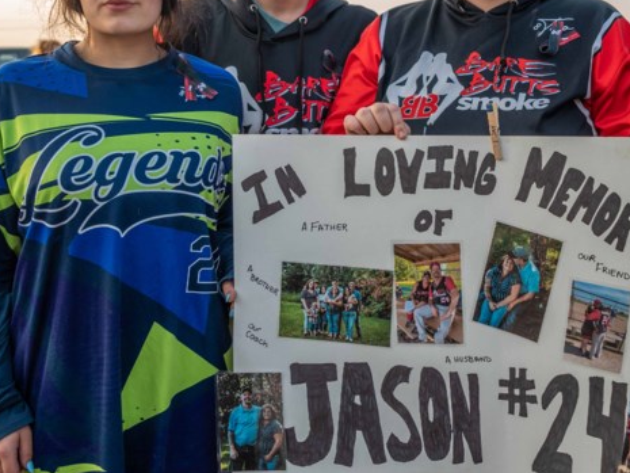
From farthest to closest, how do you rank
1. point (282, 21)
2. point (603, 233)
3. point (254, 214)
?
point (282, 21)
point (254, 214)
point (603, 233)

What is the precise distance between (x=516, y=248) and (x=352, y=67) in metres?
0.83

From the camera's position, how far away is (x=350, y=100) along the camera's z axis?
237 centimetres

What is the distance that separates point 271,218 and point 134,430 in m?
0.62

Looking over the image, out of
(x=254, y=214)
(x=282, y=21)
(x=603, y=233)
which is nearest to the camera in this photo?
(x=603, y=233)

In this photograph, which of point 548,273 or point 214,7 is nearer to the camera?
point 548,273

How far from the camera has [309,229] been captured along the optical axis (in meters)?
2.12

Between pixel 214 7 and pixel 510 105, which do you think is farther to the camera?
pixel 214 7

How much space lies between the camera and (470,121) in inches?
81.7

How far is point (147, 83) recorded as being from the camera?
2.08 meters

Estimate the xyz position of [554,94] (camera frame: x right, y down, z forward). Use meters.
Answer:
(0.64, -0.38, 2.02)

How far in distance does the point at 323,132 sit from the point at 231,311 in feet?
2.26

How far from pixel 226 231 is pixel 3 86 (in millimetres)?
650

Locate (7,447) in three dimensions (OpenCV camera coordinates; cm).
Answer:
(-71, 49, 201)

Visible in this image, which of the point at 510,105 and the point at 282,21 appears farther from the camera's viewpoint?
the point at 282,21

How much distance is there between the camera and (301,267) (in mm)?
2136

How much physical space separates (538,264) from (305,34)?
47.6 inches

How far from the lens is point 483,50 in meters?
2.13

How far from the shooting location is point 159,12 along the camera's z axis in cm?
215

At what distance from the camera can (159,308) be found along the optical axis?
80.2 inches

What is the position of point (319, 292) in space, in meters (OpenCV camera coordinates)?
(0.02, 0.15, 2.13)

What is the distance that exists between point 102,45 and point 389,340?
1075 mm

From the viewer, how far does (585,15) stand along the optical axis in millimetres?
2068
